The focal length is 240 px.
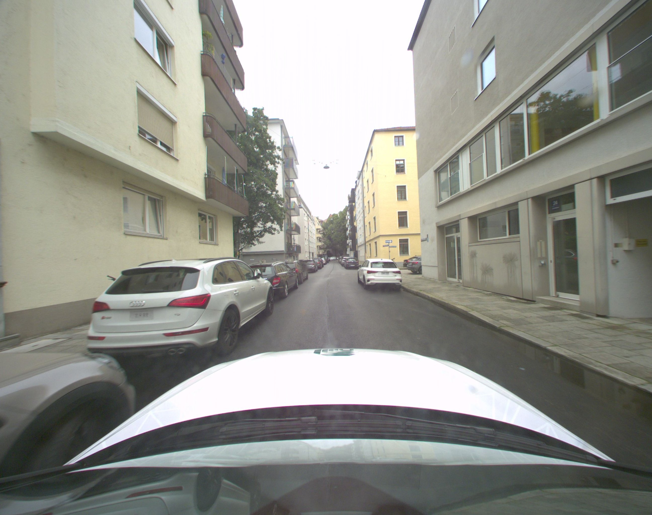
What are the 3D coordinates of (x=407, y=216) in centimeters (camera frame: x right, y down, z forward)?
(931, -474, 2965)

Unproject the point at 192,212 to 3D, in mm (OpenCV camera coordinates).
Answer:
(-6022, -1866, 10618)

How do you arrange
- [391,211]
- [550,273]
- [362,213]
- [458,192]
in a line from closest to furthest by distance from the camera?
[550,273] → [458,192] → [391,211] → [362,213]

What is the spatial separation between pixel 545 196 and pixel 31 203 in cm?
1202

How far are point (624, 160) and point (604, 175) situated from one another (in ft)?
1.76

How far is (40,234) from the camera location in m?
5.03

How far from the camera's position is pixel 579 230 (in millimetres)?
5425

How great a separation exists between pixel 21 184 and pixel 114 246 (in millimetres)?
2278

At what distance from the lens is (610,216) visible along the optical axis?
5155 mm

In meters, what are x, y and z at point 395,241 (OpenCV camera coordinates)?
(7.88, -1.75, 29.52)

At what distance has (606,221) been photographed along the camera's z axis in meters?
5.16

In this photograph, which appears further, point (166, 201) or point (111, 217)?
point (166, 201)

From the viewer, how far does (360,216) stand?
4818cm

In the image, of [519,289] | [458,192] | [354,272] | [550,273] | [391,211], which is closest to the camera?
[550,273]

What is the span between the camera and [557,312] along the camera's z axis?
5.57 m

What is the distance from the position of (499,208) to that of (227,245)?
13110 mm

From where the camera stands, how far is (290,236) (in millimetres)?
36246

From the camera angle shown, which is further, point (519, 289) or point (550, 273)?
point (519, 289)

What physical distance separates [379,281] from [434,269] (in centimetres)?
452

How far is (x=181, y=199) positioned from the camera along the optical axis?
9.97 m

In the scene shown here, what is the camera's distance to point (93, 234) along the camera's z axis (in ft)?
20.2

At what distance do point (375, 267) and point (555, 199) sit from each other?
648 centimetres

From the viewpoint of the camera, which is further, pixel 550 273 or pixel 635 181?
pixel 550 273
